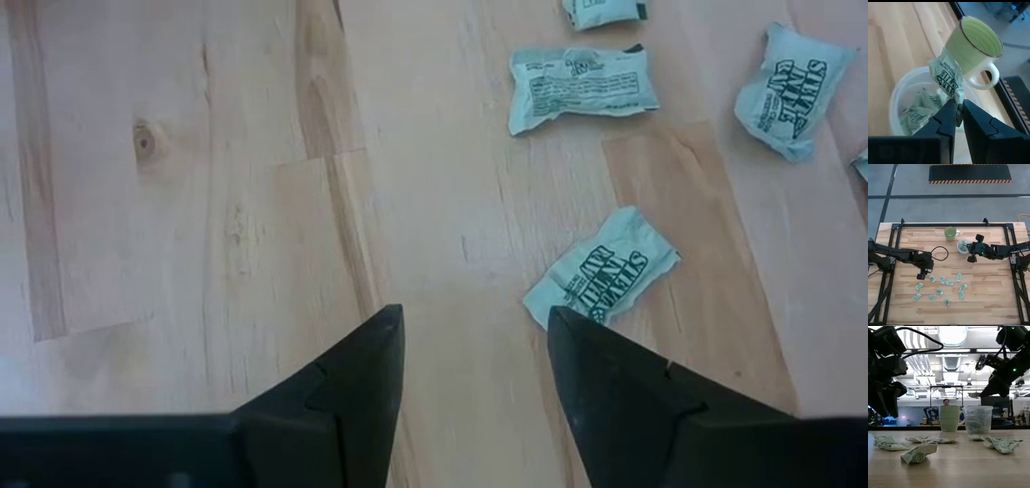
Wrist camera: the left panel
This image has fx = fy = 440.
Operator: how far in front of the tool tip is the sachet seen at 602,266, along the approach
Report lengths in inches. Roughly is fine. Number only.
Robot: 2
Operator: With respect to the gripper, is the sachet seen at 602,266 located on the left or on the right?
Robot: right
